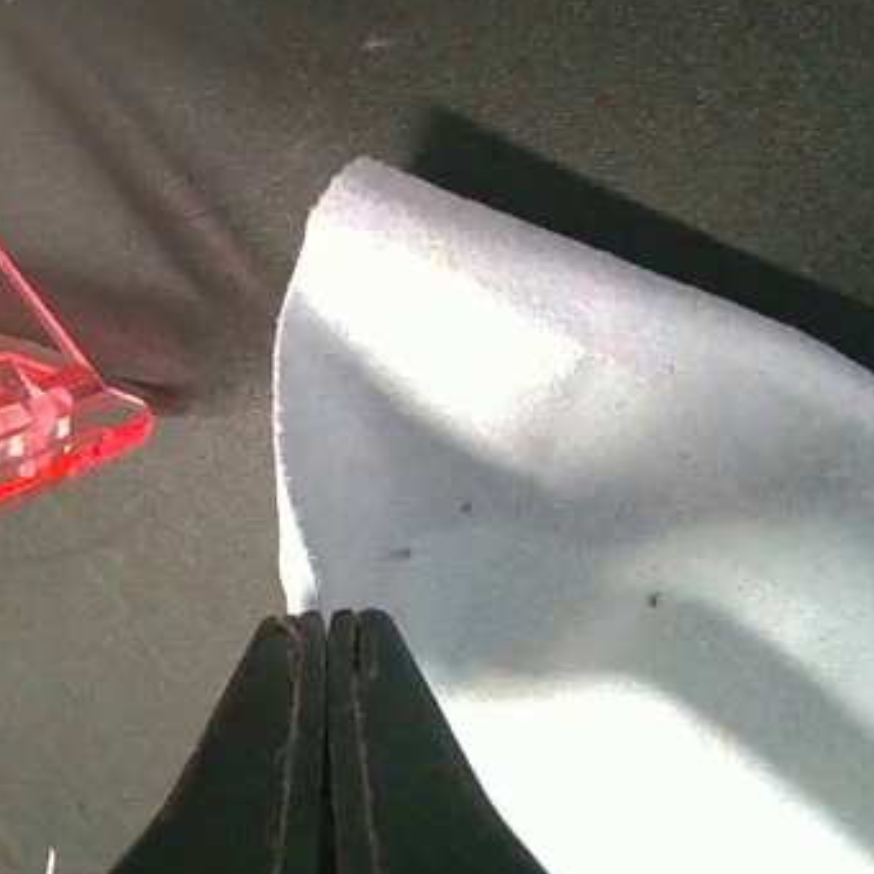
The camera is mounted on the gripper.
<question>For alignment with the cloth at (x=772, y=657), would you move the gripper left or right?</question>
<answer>right</answer>
